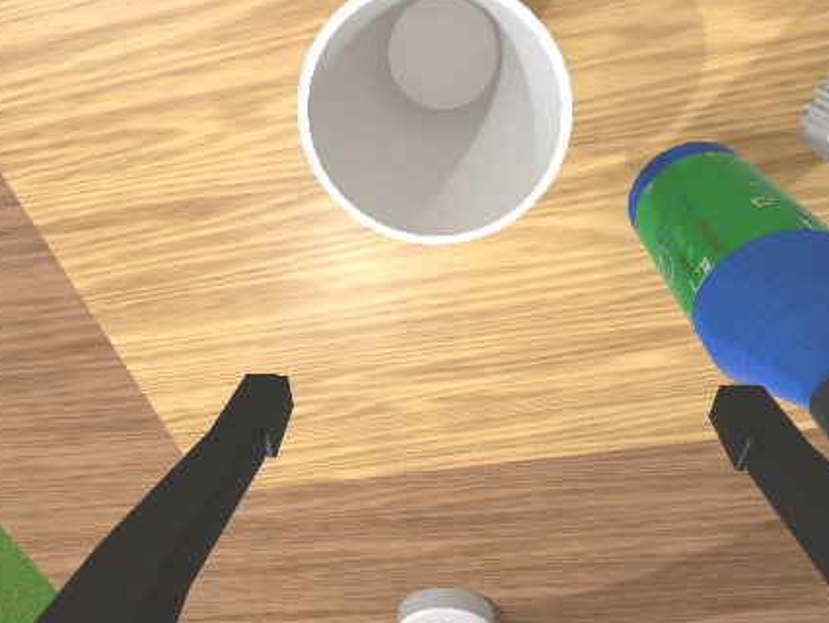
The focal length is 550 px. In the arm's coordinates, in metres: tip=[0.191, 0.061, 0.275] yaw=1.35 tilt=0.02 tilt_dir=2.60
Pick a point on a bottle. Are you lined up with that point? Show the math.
Bottle: at (781, 300)
Going straight down, the gripper lands at: (475, 130)
Gap right in the image ~ 0.100 m
Gap up in the image ~ -0.019 m
Image right, in the arm's axes = (cos(yaw), sin(yaw)) = (cos(1.35), sin(1.35)) = (0.219, 0.976)
Image up, in the arm's axes = (-sin(yaw), cos(yaw)) = (-0.976, 0.219)
Move = gap right * image right + gap up * image up = 0.100 * (0.219, 0.976) + (-0.019) * (-0.976, 0.219) = (0.040, 0.093) m
Target = tip + move = (0.191, 0.061) + (0.040, 0.093) = (0.231, 0.154) m
Length of the move = sqrt(0.040**2 + 0.093**2) = 0.101 m
Lined up (within 0.02 m)? 0.101 >= 0.02, so no
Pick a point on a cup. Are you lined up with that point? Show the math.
Cup: at (434, 108)
Going straight down, the gripper lands at: (475, 130)
Gap right in the image ~ -0.020 m
Gap up in the image ~ 0.012 m
Image right, in the arm's axes = (cos(yaw), sin(yaw)) = (cos(1.35), sin(1.35)) = (0.219, 0.976)
Image up, in the arm's axes = (-sin(yaw), cos(yaw)) = (-0.976, 0.219)
Move = gap right * image right + gap up * image up = -0.020 * (0.219, 0.976) + 0.012 * (-0.976, 0.219) = (-0.016, -0.017) m
Target = tip + move = (0.191, 0.061) + (-0.016, -0.017) = (0.175, 0.044) m
Length of the move = sqrt((-0.016)**2 + (-0.017)**2) = 0.023 m
Lined up (within 0.02 m)? 0.023 >= 0.02, so no
